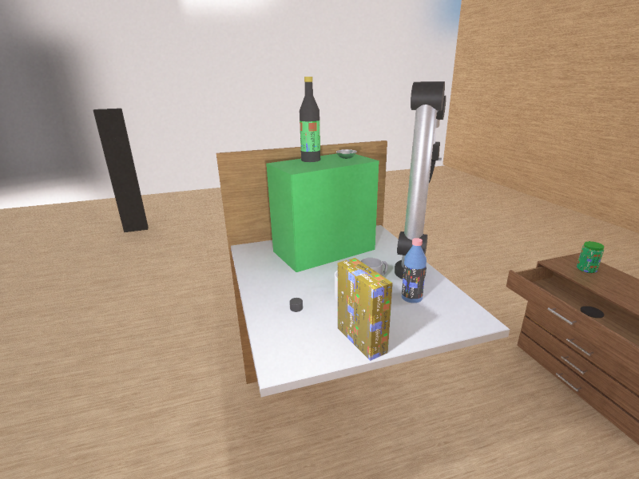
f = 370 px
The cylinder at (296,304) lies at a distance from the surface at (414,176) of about 57 centimeters.
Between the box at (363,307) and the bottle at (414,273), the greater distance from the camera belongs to the bottle.
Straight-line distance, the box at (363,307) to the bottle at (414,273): 30 centimeters.
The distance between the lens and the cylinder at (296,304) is 117 centimeters.
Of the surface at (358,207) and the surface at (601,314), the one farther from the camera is the surface at (601,314).
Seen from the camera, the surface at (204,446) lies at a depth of 165 centimeters.
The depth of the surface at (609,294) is 169 centimeters.
